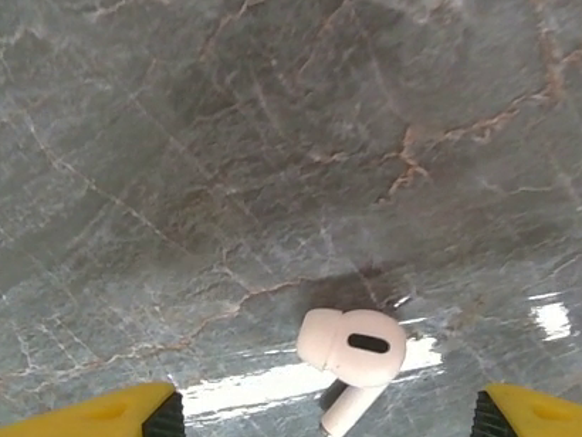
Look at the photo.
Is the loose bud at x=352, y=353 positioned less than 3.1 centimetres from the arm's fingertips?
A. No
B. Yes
B.

